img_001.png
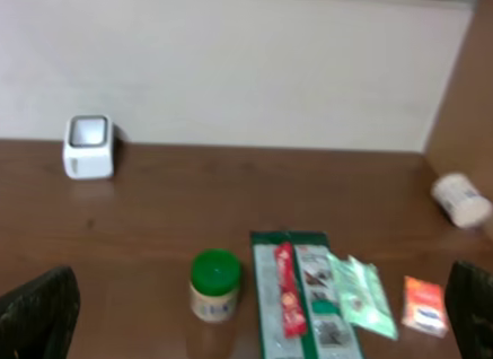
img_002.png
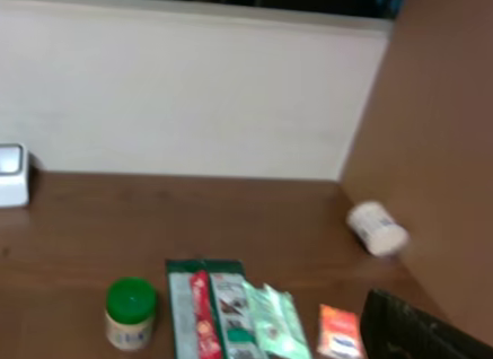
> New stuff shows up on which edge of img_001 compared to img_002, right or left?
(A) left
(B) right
A
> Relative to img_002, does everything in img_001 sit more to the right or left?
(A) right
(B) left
A
